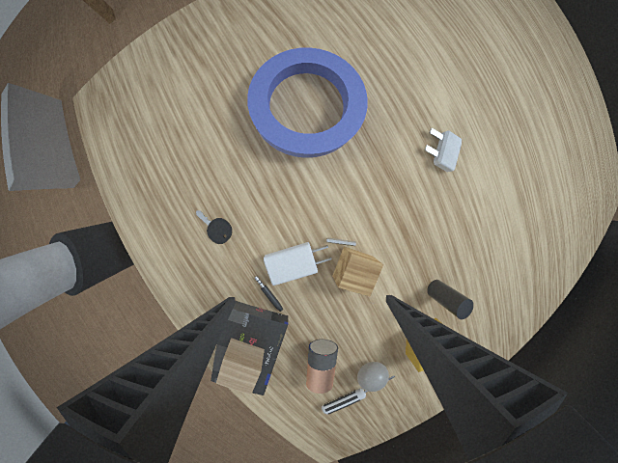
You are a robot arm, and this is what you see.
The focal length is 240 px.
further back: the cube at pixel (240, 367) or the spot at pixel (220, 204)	spot at pixel (220, 204)
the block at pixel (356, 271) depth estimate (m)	0.221
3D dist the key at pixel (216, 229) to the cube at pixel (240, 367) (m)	0.139
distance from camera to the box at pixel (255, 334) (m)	0.238
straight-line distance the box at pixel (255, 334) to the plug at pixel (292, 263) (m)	0.087
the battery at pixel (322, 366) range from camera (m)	0.237
